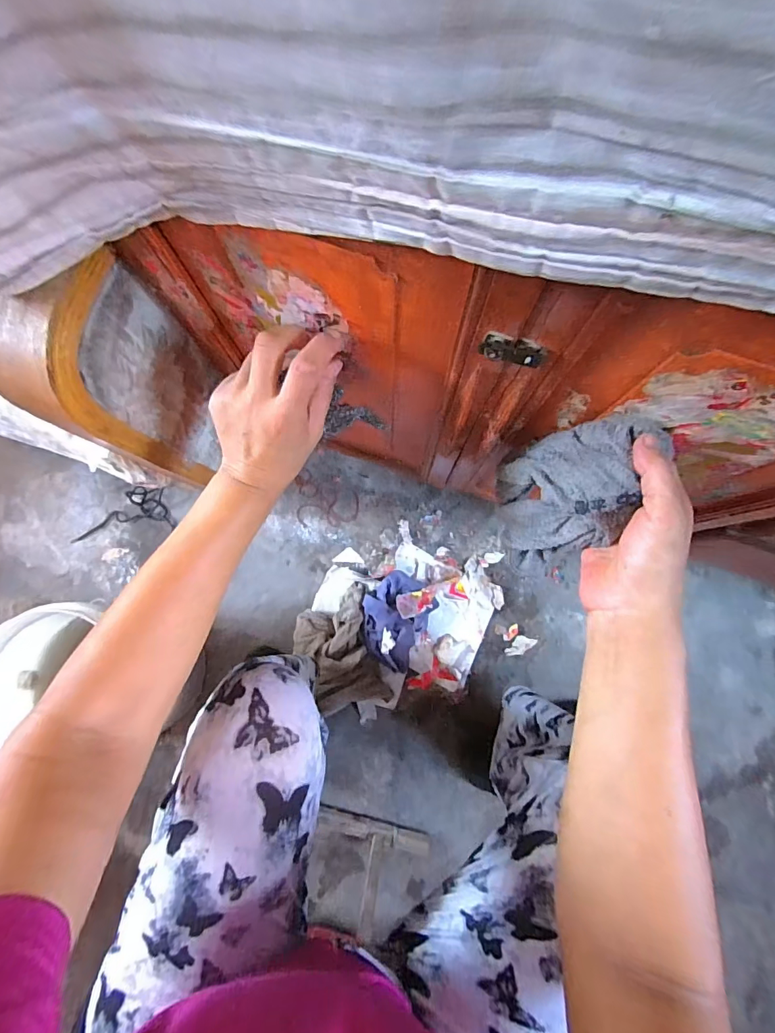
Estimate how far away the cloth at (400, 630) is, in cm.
80.0
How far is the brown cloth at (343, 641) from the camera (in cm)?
78.2
